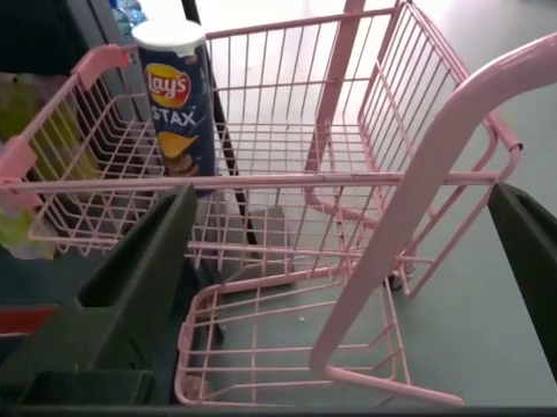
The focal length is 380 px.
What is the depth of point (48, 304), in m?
0.499
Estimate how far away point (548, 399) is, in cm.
86.7
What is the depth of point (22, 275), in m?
0.516
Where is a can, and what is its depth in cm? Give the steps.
Position in the image: (170, 39)
Endpoints: (149, 101), (211, 94)
Span in pixels = sqrt((211 - 149)^2 + (101 - 94)^2) = 62 px
True span: about 6.0 cm
Distance = focal length * true span / span in pixels = 380 * 6.0 / 62 = 36.8 cm
